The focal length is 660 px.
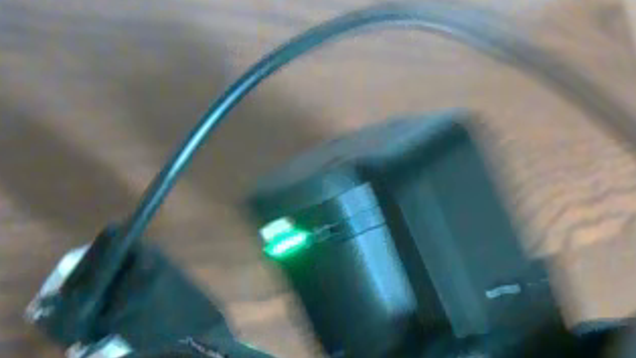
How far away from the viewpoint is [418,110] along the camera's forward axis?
565mm

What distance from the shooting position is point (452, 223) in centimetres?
16.3

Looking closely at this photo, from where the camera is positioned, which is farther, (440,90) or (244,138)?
(440,90)

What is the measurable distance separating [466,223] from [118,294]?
122mm

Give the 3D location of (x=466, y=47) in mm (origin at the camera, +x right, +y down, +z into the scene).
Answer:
(143, -125, 630)

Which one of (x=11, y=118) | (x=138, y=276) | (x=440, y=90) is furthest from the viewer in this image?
(x=440, y=90)

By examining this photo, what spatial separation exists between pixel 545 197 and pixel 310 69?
0.272m

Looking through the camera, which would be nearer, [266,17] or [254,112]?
[254,112]

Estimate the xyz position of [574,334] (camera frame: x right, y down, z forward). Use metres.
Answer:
(0.077, 0.046, 0.186)

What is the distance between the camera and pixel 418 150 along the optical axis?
162 mm

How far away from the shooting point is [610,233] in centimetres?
66.7

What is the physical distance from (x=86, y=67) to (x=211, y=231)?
121mm

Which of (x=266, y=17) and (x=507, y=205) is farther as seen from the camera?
(x=266, y=17)

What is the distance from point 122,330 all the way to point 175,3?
298 mm

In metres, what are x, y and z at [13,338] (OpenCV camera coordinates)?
(-0.153, 0.081, 0.343)

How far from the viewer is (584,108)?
2.346 feet

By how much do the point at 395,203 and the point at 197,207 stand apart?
28.2 cm

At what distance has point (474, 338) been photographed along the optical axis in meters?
0.162

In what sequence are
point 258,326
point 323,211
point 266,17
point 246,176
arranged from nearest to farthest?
point 323,211 < point 258,326 < point 246,176 < point 266,17

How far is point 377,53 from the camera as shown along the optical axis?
0.558 m

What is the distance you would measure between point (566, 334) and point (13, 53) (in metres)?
0.341

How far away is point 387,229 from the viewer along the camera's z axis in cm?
16.3

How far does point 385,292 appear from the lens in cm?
17.0
